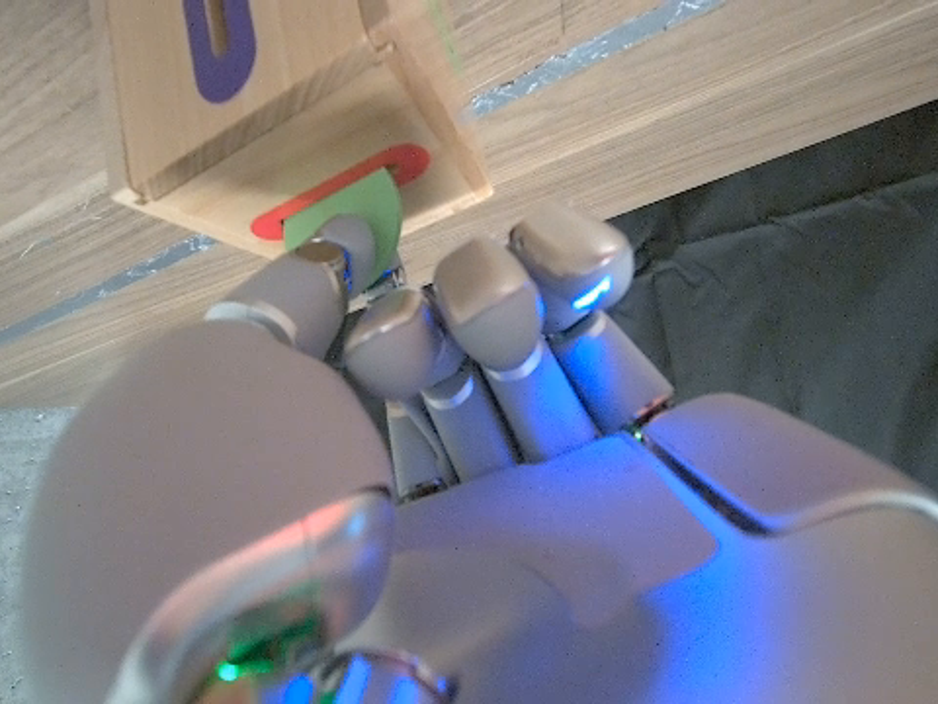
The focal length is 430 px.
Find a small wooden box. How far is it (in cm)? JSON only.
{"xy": [274, 94], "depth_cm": 10.6}
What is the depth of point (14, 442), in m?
0.608
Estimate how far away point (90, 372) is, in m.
0.521
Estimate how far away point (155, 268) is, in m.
0.334
